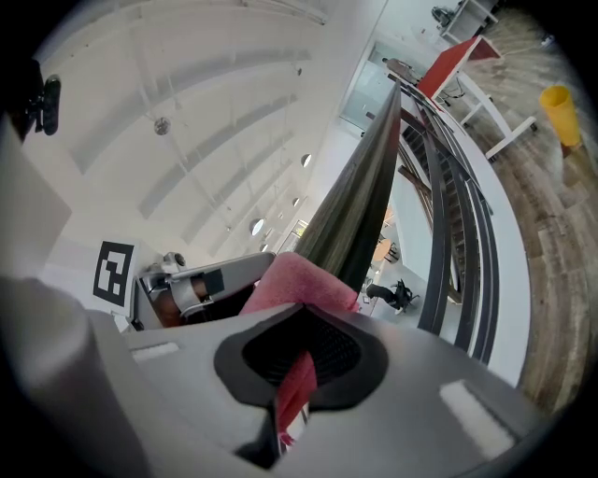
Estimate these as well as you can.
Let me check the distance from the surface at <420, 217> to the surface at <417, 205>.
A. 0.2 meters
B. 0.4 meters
A. 0.2 meters
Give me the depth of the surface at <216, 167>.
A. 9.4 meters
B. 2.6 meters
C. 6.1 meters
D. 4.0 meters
B. 2.6 meters
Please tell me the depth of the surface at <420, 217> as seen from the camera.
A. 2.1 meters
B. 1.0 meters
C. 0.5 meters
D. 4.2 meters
A. 2.1 meters
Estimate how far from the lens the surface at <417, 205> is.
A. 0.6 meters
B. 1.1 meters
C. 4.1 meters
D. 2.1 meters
D. 2.1 meters
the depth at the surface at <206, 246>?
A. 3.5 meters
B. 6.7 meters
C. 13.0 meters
A. 3.5 meters
